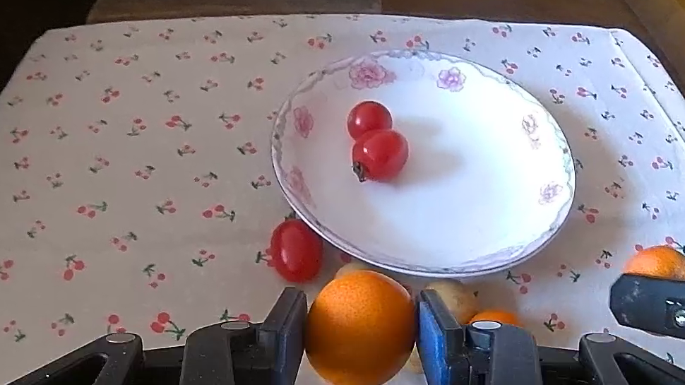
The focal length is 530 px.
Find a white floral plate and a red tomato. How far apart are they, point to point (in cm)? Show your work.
White floral plate: pixel (481, 191), depth ≈ 32.9 cm
Red tomato: pixel (296, 249), depth ≈ 27.3 cm
Offset across the image ≈ 11.3 cm
Depth offset = 32.9 − 27.3 = 5.6 cm
Distance = √(offset across the image² + depth offset²) = √(11.3² + 5.6²) = 12.6 cm
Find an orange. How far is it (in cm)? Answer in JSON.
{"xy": [359, 332], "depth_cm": 13.2}
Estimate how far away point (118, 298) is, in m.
0.262
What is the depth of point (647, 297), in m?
0.158
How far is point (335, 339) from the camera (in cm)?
13.3
